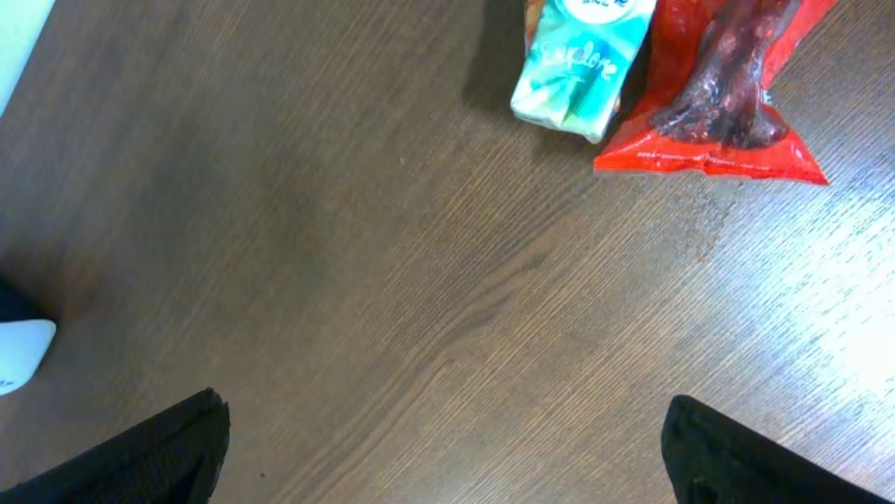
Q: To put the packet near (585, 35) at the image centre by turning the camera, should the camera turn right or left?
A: right
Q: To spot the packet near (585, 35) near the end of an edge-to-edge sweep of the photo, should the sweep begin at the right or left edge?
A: left
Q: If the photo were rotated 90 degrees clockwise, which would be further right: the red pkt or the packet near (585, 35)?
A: the packet
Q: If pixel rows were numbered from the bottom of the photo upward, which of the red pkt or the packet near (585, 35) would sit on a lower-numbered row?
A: the red pkt
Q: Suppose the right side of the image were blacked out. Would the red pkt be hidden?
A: yes
